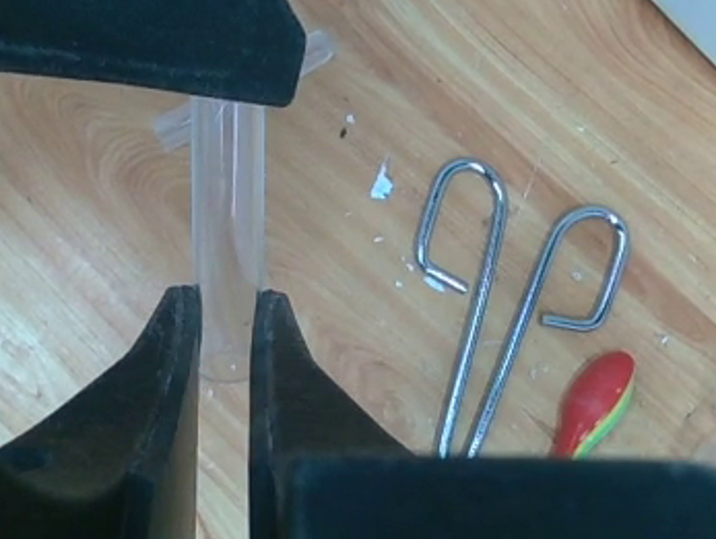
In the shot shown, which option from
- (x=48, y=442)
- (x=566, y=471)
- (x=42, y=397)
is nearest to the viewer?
(x=566, y=471)

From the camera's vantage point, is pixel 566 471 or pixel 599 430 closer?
pixel 566 471

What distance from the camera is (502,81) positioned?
31.6 cm

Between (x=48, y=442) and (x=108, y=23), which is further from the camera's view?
(x=108, y=23)

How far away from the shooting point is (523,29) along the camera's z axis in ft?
1.042

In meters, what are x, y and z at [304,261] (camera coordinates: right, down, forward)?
(-0.021, -0.003, 0.303)

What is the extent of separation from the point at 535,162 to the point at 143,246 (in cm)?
15.3

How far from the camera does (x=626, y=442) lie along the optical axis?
12.32 inches

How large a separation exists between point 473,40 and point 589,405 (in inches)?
5.65

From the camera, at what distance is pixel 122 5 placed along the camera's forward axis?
10.7 cm

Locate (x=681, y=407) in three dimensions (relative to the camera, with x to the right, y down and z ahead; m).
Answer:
(0.119, 0.050, 0.316)

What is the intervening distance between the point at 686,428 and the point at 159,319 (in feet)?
0.819

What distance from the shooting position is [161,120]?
0.985 feet

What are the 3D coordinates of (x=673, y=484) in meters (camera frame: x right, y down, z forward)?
(0.013, 0.009, 0.035)

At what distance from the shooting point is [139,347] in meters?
0.109

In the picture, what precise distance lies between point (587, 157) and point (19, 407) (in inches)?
9.22

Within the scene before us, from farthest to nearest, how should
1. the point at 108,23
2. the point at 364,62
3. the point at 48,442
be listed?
the point at 364,62
the point at 108,23
the point at 48,442

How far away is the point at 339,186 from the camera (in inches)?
12.06

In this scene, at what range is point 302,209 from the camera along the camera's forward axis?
30.4cm

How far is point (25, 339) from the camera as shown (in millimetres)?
290

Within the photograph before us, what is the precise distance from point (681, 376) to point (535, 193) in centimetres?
8.7

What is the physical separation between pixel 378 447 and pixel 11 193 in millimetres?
252

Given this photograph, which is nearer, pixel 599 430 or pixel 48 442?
pixel 48 442
